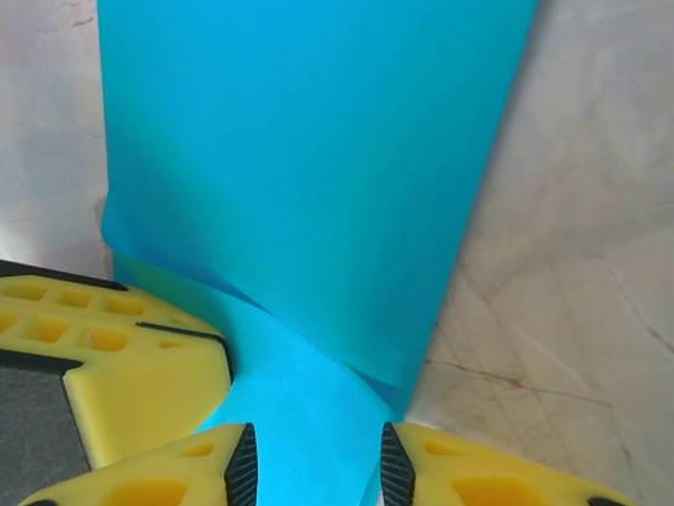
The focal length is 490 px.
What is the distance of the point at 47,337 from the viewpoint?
10.7 centimetres

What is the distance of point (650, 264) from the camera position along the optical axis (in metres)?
0.07

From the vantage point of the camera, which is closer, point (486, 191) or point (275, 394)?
point (486, 191)

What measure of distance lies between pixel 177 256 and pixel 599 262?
0.315 feet

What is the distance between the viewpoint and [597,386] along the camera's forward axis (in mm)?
78

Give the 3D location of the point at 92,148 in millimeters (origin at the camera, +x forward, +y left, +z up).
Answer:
(132, 68, 29)

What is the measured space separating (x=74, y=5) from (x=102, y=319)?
0.08 metres

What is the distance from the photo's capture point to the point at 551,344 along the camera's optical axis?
0.08m

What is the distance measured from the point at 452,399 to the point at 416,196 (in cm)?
4.0

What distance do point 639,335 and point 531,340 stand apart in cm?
1.5

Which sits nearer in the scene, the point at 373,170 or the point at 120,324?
the point at 373,170

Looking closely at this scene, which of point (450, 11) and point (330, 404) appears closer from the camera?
point (450, 11)

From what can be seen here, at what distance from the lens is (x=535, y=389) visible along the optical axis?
0.08 m

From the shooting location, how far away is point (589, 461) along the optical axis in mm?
83

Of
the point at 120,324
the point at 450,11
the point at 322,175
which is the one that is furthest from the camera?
the point at 120,324

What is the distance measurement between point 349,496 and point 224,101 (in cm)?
9.6

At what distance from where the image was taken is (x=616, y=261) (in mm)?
71

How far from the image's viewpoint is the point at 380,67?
81 millimetres

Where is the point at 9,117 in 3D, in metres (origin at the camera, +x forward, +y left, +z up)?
(0.152, 0.106, 0.044)

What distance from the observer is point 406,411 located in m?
0.10

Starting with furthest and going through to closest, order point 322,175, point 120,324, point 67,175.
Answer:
point 67,175 → point 120,324 → point 322,175

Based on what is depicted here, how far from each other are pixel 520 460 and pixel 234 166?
0.08 metres

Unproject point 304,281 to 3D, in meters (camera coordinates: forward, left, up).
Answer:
(0.104, 0.007, -0.006)
